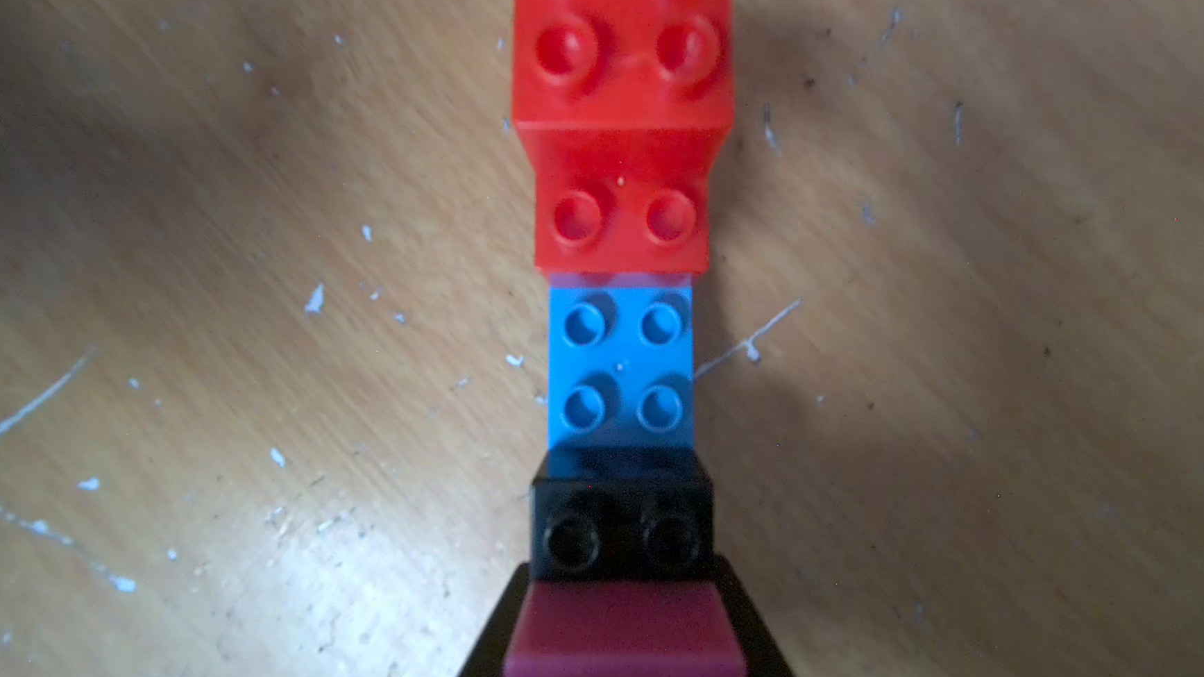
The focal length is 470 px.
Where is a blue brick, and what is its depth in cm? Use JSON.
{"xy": [619, 336], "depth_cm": 9.6}
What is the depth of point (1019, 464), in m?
0.118
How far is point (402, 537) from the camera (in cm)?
11.8
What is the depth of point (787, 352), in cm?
12.1
